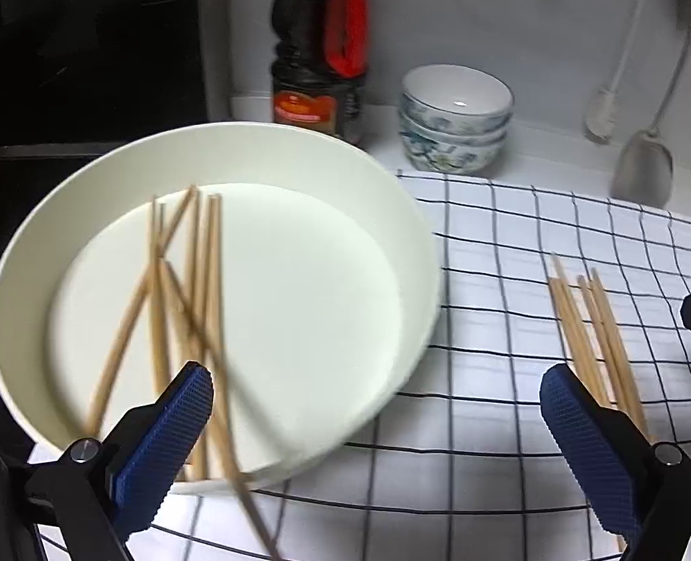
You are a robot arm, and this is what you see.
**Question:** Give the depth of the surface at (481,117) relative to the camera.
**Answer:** 34.0 centimetres.

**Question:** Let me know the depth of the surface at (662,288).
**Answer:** 32.8 centimetres.

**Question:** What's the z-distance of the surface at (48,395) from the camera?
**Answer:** 20.3 centimetres.

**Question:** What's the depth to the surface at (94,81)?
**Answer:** 37.5 centimetres.

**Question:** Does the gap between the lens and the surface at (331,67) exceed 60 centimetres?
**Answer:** No.

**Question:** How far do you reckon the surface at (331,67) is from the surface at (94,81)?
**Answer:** 28.9 centimetres.

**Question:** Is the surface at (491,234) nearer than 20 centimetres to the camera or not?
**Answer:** No.

